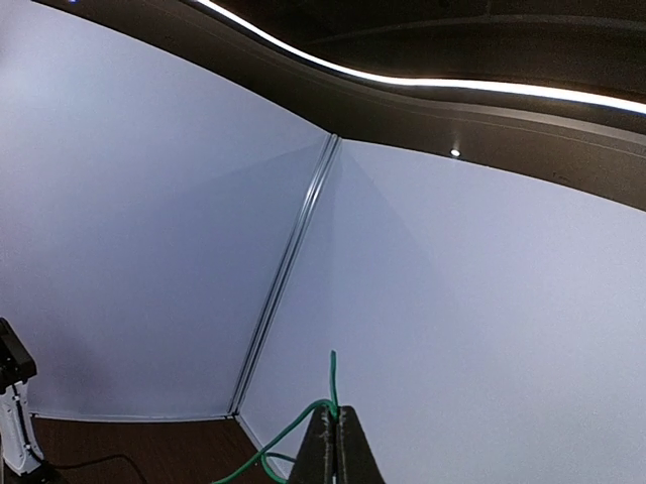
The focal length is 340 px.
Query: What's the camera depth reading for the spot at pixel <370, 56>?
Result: Close to 301.2cm.
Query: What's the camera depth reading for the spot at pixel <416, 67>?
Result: Close to 258.4cm.
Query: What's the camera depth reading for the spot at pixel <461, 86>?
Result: Close to 215.4cm.
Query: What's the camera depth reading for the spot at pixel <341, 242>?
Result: Close to 86.4cm.
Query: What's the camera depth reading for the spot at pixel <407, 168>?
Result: Close to 76.3cm.
